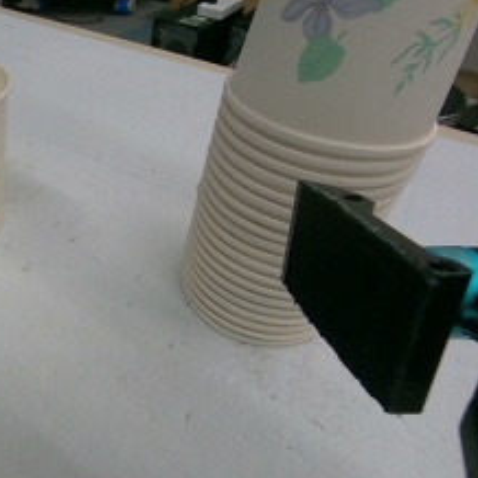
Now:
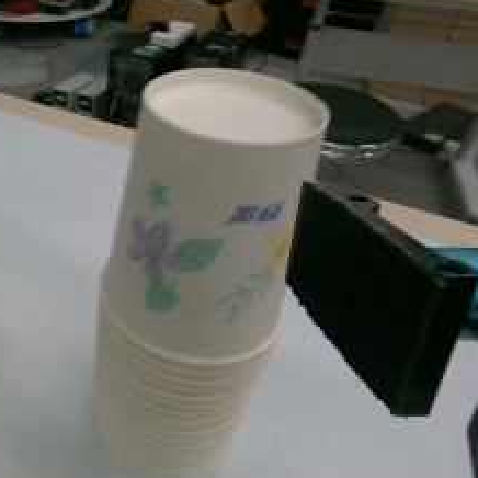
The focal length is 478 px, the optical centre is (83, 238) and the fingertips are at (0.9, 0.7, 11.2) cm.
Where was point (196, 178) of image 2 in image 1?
out of view
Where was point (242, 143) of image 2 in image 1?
out of view
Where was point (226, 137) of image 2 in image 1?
out of view
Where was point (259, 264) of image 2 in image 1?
[452, 5]
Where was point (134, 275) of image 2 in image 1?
[290, 39]
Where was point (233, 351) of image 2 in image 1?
[393, 138]
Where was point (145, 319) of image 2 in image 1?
[293, 97]
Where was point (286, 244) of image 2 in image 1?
out of view
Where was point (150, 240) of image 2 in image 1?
out of view
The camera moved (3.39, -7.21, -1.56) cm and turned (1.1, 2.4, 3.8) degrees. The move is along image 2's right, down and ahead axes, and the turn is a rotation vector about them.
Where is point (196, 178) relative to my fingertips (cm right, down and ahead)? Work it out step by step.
Same point in image 1: out of view, so can't triangulate
Depth by eye ≈ 12.9 cm
Right of the camera = (x − centre x) × depth ÷ focal length = (196 − 83) × 12.9 ÷ 478 = 3.0 cm
Down from the camera = (y − centre y) × depth ÷ focal length = (178 − 238) × 12.9 ÷ 478 = -1.6 cm
From the fingertips = (right, down, depth) − fingertips = (3.0, -1.6, 12.9) − (0.9, 0.7, 11.2) = (2.1, -2.3, 1.7) cm
Between the fingers? no
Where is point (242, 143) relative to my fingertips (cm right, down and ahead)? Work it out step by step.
Same point in image 1: out of view, so can't triangulate
Depth by eye ≈ 12.0 cm
Right of the camera = (x − centre x) × depth ÷ focal length = (242 − 83) × 12.0 ÷ 478 = 4.0 cm
Down from the camera = (y − centre y) × depth ÷ focal length = (143 − 238) × 12.0 ÷ 478 = -2.4 cm
From the fingertips = (right, down, depth) − fingertips = (4.0, -2.4, 12.0) − (0.9, 0.7, 11.2) = (3.1, -3.1, 0.8) cm
Between the fingers? no
